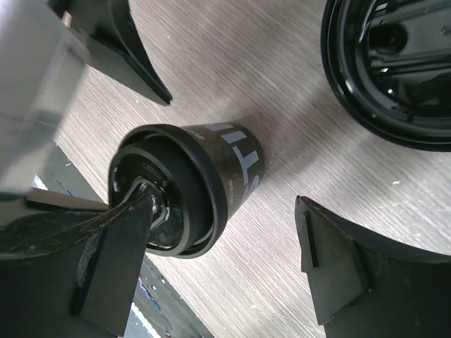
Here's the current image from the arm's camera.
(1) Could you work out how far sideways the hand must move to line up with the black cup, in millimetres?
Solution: Left: 7 mm
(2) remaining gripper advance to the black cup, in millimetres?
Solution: 11 mm
